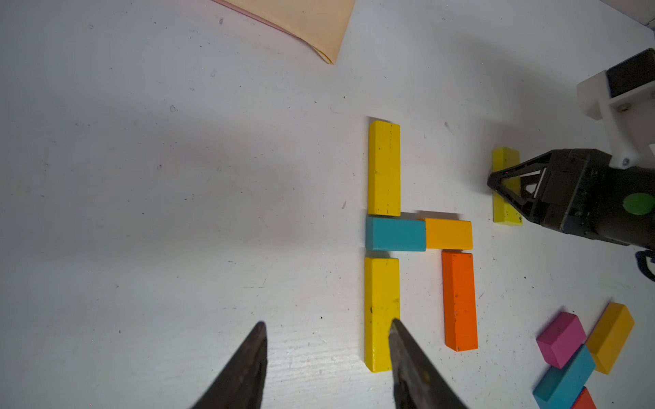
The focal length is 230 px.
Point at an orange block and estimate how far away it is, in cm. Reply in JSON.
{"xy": [460, 317], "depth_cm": 23.2}
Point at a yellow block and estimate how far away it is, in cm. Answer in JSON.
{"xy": [383, 269], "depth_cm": 21.3}
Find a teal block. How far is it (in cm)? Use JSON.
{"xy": [392, 235], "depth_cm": 22.1}
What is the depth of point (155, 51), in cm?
19.5
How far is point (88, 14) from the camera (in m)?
0.18
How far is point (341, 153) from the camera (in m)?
0.23
